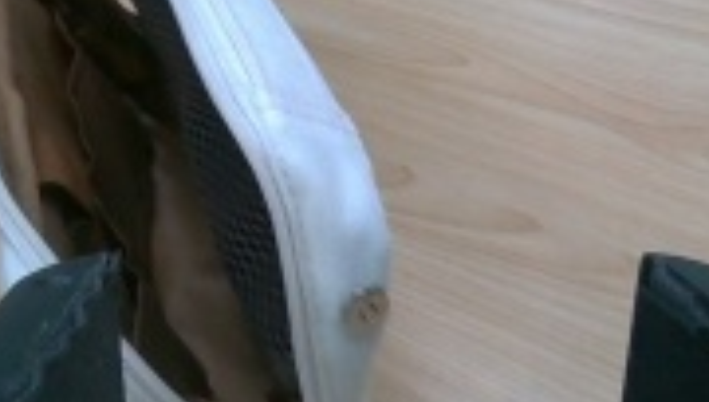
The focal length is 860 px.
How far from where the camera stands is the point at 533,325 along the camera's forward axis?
258 mm

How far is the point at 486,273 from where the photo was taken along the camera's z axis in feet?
0.904

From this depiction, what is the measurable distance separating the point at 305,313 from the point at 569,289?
119mm

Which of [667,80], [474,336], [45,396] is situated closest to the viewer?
[45,396]

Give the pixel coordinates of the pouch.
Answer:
(202, 210)

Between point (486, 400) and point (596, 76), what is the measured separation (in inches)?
5.60

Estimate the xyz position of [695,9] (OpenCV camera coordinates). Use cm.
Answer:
(13.1, -7.3, 34.3)

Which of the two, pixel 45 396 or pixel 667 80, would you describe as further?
pixel 667 80

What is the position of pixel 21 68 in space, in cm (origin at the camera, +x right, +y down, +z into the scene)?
(-9.5, -3.7, 24.0)

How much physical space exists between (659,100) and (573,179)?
0.047 m

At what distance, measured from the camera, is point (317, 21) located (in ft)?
1.269

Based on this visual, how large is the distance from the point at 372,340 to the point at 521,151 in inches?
5.81

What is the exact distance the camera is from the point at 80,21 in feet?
1.055

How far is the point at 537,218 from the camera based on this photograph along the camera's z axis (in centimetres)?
28.7

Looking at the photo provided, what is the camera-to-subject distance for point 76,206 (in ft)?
0.659

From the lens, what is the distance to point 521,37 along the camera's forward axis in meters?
0.352

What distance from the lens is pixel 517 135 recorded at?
1.031ft
